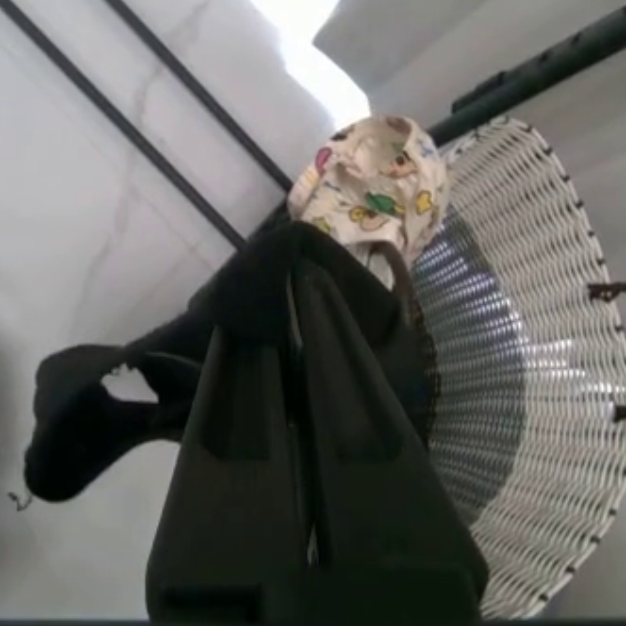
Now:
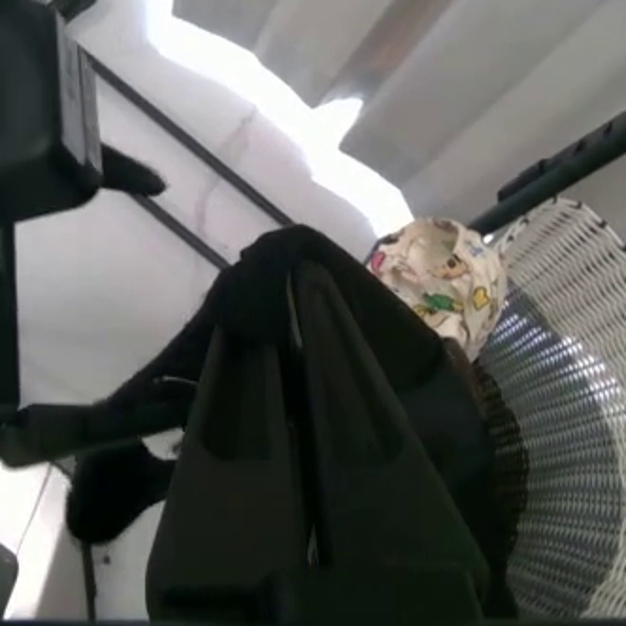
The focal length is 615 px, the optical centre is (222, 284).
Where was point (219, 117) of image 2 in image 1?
[173, 2]
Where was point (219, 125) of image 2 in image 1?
[171, 10]
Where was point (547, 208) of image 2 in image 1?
[498, 127]
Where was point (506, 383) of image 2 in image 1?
[430, 308]
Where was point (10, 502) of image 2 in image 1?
out of view
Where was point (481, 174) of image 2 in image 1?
[434, 97]
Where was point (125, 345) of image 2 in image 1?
[46, 234]
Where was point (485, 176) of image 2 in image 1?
[437, 99]
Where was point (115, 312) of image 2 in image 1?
[38, 196]
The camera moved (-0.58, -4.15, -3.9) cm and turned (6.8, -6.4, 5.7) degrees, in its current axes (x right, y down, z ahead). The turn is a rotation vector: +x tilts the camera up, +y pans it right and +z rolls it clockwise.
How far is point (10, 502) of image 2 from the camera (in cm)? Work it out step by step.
In image 1: out of view, so can't triangulate
Estimated depth ≈ 61.5 cm
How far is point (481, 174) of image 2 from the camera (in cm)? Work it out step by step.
In image 1: (434, 97)
Lens distortion: small
Without the rotation = (434, 97) rotated by (-6.8, 6.4, -5.7) degrees = (489, 144)
Parallax in y = 144 - 174 = -30 px
Pixels from centre = 144 - 284 = -140 px
Depth = (focal length × move down - pixels from centre × move ahead) / parallax = (615 × (-4.15) - (-140) × (-3.9)) / (-30) = (-2552.25 - 546) / (-30) = -3098.25 / (-30) = 103.3 cm
